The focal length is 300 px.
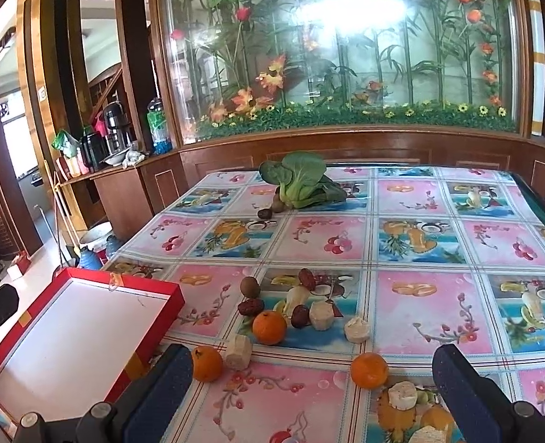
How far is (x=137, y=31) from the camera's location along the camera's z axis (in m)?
1.33

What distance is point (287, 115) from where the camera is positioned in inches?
53.31

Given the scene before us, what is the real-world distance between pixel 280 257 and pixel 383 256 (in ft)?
0.45

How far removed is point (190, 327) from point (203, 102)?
4.489ft

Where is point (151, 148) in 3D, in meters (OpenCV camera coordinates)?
(-0.679, -0.415, 1.538)

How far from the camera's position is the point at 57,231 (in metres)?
1.83

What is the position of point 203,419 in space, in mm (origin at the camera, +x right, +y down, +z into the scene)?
(-64, 162, 206)

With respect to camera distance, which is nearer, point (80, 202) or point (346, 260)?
point (346, 260)

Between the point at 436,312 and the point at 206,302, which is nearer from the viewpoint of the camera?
the point at 436,312

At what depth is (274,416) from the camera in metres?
0.20

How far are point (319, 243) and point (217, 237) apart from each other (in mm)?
172

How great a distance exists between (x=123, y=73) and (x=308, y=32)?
0.99 metres

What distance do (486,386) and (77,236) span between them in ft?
7.66

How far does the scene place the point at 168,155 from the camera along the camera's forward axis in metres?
1.49

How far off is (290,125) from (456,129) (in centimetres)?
75.4

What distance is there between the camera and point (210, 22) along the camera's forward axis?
122.2 centimetres

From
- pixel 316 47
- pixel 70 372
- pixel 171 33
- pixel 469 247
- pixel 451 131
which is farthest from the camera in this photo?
pixel 171 33

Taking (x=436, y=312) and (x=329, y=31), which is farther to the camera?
(x=329, y=31)

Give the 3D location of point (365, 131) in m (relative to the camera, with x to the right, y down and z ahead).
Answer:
(0.387, -0.396, 1.209)

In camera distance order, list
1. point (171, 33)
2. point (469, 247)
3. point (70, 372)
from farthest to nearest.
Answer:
point (171, 33), point (469, 247), point (70, 372)

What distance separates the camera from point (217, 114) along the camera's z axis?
4.694 ft

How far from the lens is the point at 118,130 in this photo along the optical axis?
1.65 metres

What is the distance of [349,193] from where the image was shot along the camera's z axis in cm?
55.4
